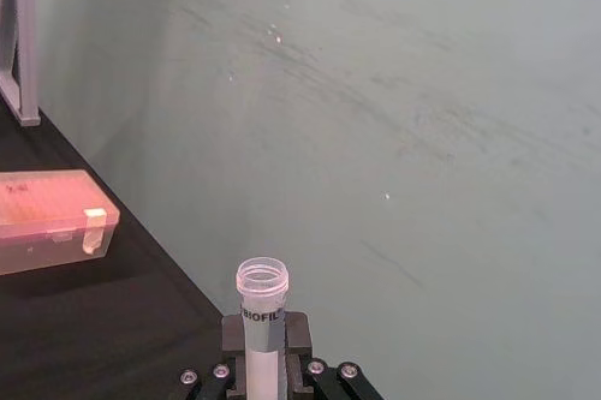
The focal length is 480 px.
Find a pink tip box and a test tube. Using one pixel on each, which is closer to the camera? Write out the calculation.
Pink tip box: at (27, 221), depth ≈ 38.8 cm
Test tube: at (262, 360), depth ≈ 14.9 cm
Depths: 14.9 < 38.8
Closer: test tube
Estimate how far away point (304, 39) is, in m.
0.79
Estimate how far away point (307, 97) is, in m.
0.79
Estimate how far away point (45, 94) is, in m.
1.48
